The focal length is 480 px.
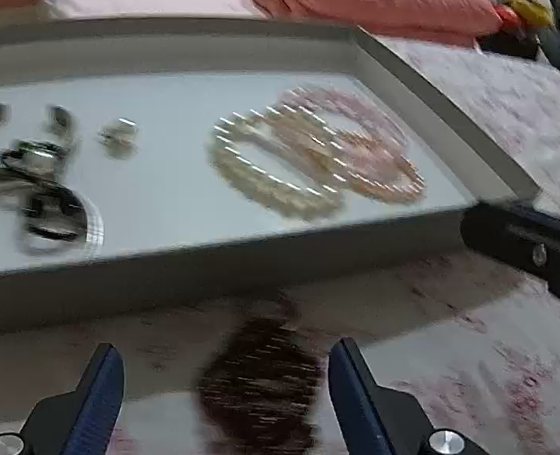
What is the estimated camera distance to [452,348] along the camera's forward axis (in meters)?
0.191

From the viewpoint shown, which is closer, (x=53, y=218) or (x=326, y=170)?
(x=53, y=218)

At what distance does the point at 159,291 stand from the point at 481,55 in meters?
0.524

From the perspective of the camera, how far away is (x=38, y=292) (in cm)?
13.7

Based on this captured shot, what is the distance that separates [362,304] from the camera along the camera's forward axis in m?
0.197

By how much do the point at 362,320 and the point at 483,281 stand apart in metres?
0.078

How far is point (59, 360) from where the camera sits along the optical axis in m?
0.147

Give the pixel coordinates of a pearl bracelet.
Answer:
(275,168)

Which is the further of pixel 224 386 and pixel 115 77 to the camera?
pixel 115 77

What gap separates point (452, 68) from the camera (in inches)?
17.87

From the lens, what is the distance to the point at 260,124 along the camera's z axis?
273 millimetres

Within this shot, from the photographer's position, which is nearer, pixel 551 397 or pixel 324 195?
pixel 551 397

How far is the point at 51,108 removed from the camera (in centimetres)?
23.2

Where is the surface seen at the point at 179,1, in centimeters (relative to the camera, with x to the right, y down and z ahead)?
(-27.9, -65.9, 126.3)

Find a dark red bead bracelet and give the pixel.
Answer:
(264, 418)

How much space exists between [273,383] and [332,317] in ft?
0.144

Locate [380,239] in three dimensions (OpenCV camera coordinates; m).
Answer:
(0.041, 0.005, 0.192)

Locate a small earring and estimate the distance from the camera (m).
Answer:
(120, 133), 0.230 m

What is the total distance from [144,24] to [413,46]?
301 mm

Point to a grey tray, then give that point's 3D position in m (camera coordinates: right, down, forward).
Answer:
(151, 269), at (-0.041, 0.013, 0.150)

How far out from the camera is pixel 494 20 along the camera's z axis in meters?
1.335
